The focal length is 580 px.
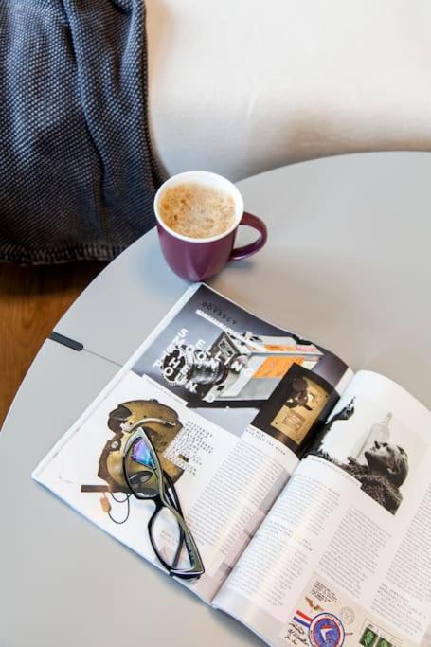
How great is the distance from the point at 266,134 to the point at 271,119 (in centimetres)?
2

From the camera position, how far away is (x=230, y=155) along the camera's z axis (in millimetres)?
928

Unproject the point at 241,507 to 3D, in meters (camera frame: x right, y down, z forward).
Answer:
(0.03, 0.18, 0.57)

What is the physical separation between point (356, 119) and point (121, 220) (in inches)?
17.8

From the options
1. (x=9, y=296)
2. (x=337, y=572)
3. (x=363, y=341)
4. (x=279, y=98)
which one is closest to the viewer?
(x=337, y=572)

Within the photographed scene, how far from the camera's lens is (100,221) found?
107 centimetres

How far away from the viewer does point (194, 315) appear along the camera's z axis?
679mm

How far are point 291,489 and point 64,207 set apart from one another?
2.19 feet

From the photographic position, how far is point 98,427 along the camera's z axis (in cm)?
60

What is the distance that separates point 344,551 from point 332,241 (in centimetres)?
38

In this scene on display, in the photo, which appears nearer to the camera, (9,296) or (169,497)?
(169,497)

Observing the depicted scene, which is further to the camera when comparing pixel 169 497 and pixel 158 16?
pixel 158 16

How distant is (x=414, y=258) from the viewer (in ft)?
2.42

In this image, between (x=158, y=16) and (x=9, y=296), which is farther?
(x=9, y=296)

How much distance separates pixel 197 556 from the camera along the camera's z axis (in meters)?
0.54

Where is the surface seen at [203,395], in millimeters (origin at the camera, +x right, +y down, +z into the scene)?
(-13, 79, 631)

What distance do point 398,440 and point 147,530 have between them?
0.27 m

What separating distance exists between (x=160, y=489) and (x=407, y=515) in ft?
0.81

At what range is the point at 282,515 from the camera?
0.55 m

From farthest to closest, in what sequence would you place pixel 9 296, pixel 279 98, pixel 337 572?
pixel 9 296, pixel 279 98, pixel 337 572

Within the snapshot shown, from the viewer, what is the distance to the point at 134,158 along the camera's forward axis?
93 centimetres

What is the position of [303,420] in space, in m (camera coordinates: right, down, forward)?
(0.09, 0.10, 0.62)

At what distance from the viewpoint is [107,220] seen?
108 centimetres
